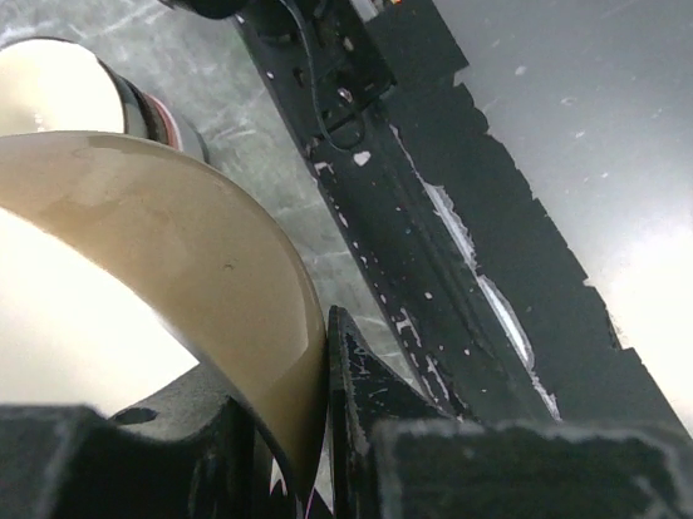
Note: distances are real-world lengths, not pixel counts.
Q: what is distance between pixel 537,400 and pixel 101,144
Use a full sentence.
A: Measured point to point, pixel 537,400 and pixel 101,144 are 11.1 inches apart.
Q: Check: pixel 632,73 nearer than 20 inches to camera?
A: Yes
Q: Tell me the distance from the camera to pixel 537,400. Use a full sentence.
A: The distance from the camera to pixel 537,400 comes out to 12.4 inches.
Q: What's the depth to pixel 14,84? Tell me briefly.
A: The depth of pixel 14,84 is 12.5 inches.
Q: Please tell me the depth of pixel 240,213 as seen from the camera. Tell me briefly.
A: Looking through the camera, pixel 240,213 is about 4.4 inches away.
Q: How much extra depth does pixel 101,144 have over pixel 222,361? Use a full sentence.
A: Taking pixel 222,361 as the reference, pixel 101,144 is farther away by 0.9 inches.
Q: Compute the depth of pixel 313,203 in camera coordinates. Use a full sentence.
A: The estimated depth of pixel 313,203 from the camera is 14.9 inches.
